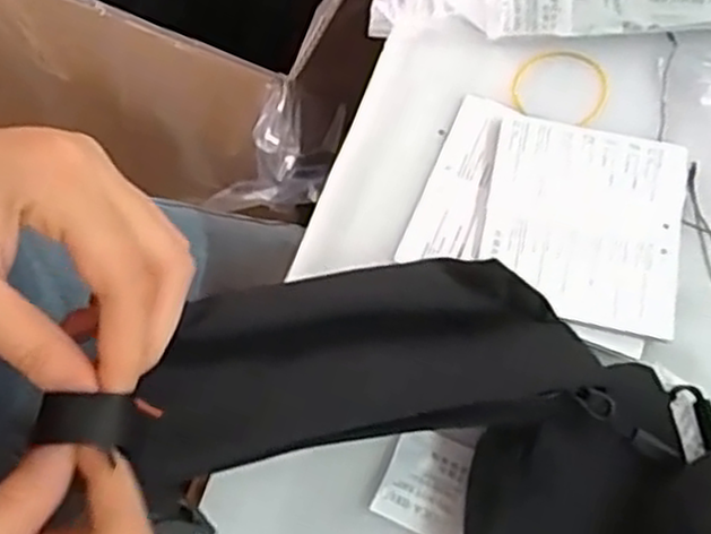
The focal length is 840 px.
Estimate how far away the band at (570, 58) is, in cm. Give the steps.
Endpoints: (508, 88), (609, 88)
Physical size: about 5.2 cm
Apparent size = 609 - 508 = 101 px
Distance = focal length * physical size / apparent size = 840 * 5.2 / 101 = 43.2 cm
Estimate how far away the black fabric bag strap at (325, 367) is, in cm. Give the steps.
Endpoints: (108, 425), (560, 320)
Physical size: about 17.3 cm
Apparent size = sqrt((560 - 108)^2 + (425 - 320)^2) = 464 px
Distance = focal length * physical size / apparent size = 840 * 17.3 / 464 = 31.3 cm
